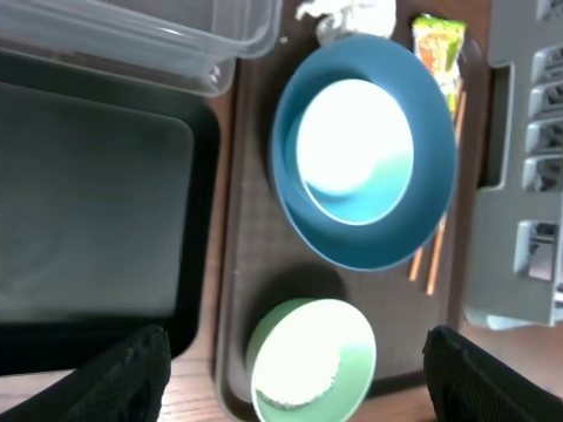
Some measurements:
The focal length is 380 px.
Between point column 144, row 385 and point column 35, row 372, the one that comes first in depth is point column 144, row 385.
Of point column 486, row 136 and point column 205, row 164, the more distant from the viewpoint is point column 486, row 136.
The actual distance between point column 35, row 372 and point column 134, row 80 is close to 20 cm.
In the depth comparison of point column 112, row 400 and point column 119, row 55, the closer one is point column 112, row 400.
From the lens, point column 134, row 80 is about 26 cm away.
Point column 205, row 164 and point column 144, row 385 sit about 22 cm from each other.
